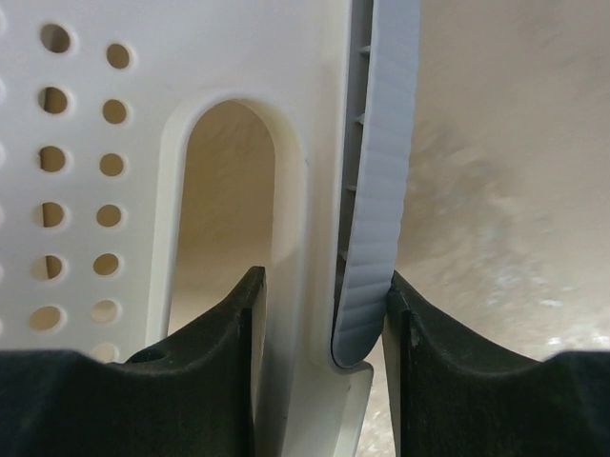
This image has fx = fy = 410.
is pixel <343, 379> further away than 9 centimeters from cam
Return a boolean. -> True
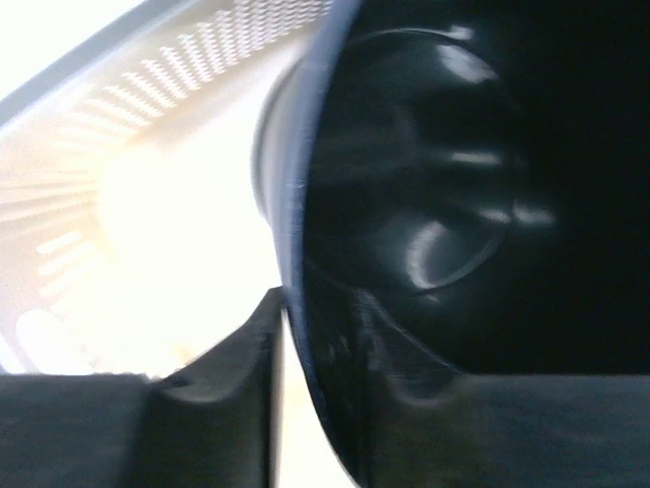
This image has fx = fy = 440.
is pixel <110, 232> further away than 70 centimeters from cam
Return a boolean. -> False
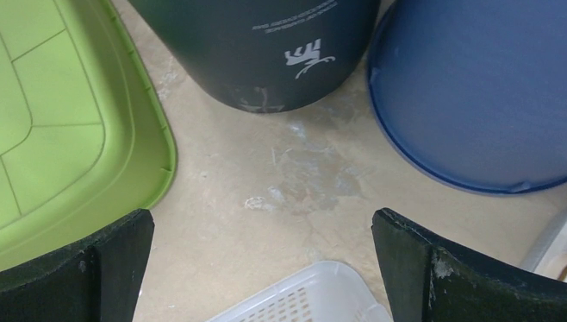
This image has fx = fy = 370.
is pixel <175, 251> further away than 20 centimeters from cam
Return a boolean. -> True
